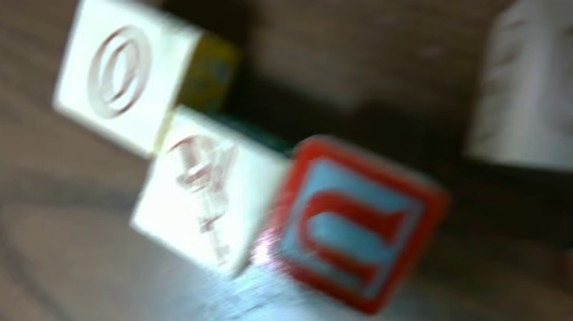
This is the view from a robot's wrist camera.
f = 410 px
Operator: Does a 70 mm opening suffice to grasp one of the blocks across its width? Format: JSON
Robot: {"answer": true}
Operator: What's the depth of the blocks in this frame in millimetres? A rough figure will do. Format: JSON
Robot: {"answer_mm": 92}
